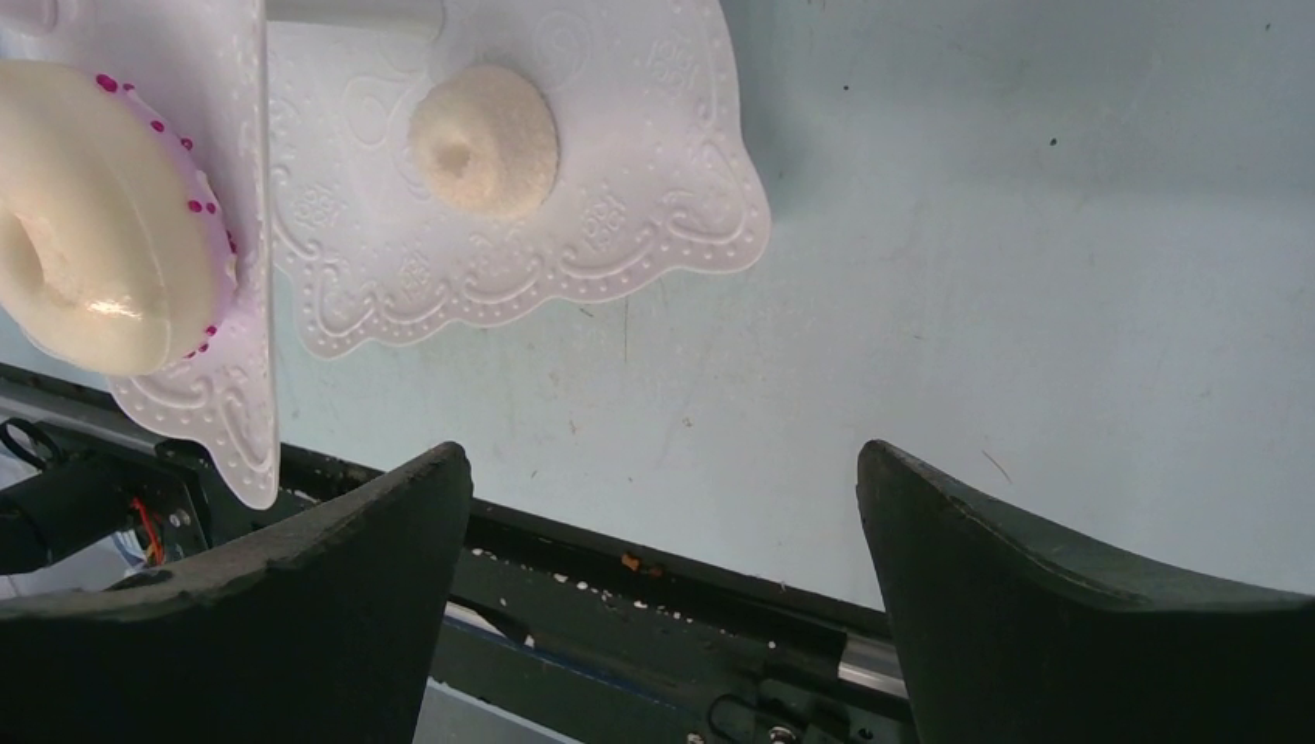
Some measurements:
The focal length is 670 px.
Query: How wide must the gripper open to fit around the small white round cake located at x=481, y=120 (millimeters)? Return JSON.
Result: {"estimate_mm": 53}
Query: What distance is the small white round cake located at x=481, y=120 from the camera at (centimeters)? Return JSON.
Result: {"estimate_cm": 23.6}
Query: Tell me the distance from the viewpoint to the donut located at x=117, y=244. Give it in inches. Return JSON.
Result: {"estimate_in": 5.1}
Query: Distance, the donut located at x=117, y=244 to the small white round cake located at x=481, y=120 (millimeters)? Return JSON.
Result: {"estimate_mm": 131}
